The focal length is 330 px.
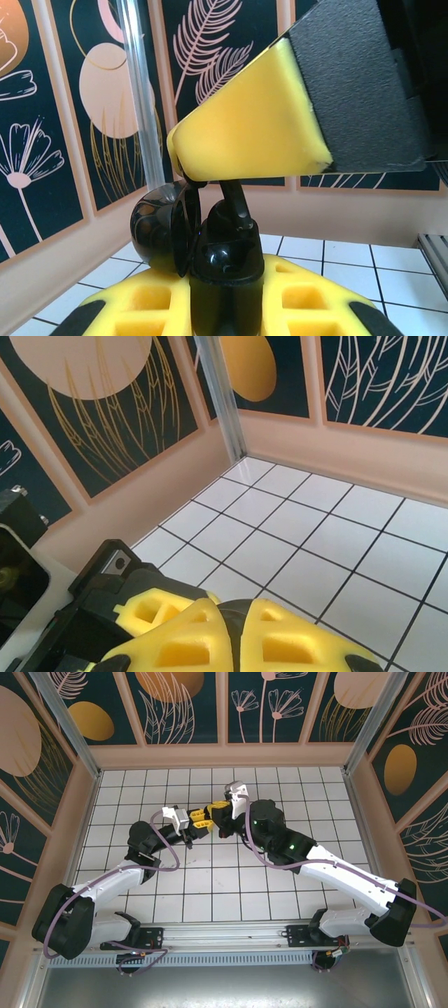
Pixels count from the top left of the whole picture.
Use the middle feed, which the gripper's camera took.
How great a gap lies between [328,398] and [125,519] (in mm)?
503

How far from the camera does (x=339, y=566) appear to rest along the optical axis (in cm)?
51.6

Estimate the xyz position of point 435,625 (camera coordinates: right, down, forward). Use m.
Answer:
(0.271, 0.154, 0.408)

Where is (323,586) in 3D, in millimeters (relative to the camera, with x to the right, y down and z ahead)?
(153, 127, 495)

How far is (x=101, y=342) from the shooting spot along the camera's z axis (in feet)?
1.971

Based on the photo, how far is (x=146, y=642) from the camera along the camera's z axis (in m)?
0.069

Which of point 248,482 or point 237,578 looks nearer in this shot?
point 237,578

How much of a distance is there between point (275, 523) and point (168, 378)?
394 millimetres

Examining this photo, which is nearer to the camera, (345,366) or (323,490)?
(345,366)

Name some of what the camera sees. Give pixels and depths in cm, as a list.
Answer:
- floor tiles (377, 562): 50.1 cm
- corner post (213, 376): 77.6 cm

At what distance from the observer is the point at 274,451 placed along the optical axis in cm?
83.1

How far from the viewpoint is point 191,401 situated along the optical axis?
77.3cm

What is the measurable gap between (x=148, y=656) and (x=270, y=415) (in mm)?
750

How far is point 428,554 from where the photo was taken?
0.486 meters

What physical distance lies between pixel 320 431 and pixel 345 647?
674 mm

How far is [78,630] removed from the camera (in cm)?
14.2

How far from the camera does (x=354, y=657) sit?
61 millimetres

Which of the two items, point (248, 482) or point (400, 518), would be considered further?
point (248, 482)
